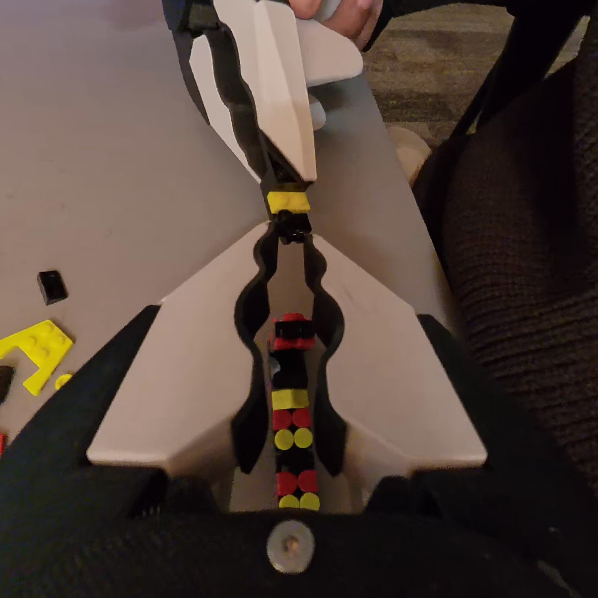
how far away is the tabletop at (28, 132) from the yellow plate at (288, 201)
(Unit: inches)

~7.0 inches

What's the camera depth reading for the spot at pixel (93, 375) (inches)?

~3.1 inches

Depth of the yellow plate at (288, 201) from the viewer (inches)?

~6.1 inches

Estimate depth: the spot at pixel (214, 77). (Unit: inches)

~7.0 inches

